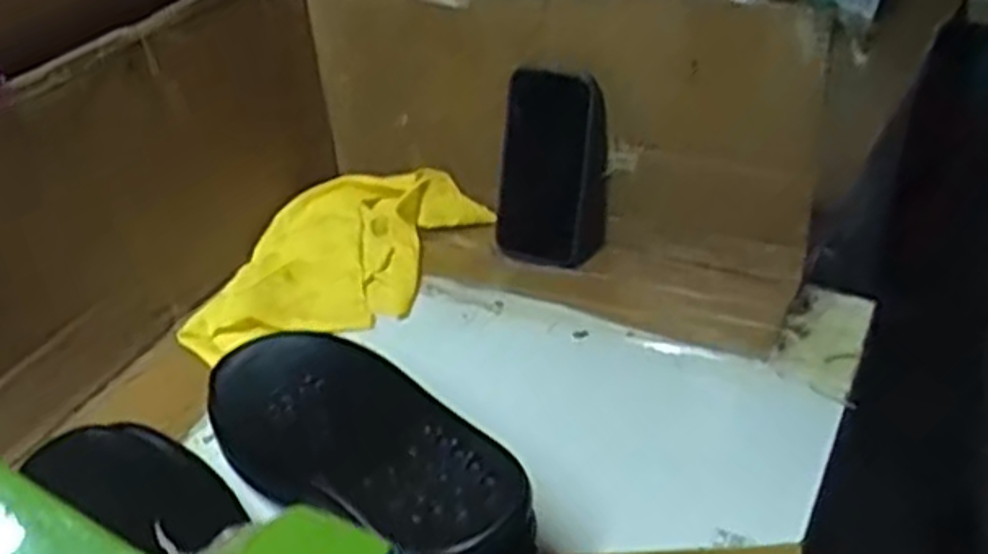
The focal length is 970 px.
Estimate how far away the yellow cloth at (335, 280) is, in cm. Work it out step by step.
Edges: (178, 341), (493, 212)
Physical span ≈ 31.3 cm
Span in pixels = sqrt((493 - 178)^2 + (341 - 212)^2) = 340 px
Depth = focal length * physical span / span in pixels = 970 * 31.3 / 340 = 89.3 cm
